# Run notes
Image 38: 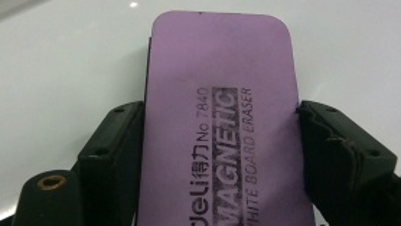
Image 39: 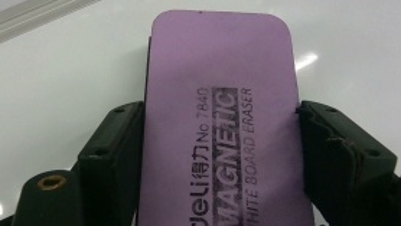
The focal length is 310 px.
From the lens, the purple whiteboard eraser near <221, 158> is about 8 centimetres away.
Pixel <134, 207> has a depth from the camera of 8 centimetres.
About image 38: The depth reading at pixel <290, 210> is 8 centimetres.
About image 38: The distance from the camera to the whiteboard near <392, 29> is 15 centimetres.
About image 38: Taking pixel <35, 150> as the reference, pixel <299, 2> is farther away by 4 centimetres.
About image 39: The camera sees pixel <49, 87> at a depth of 14 centimetres.
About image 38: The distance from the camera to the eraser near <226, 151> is 8 centimetres.
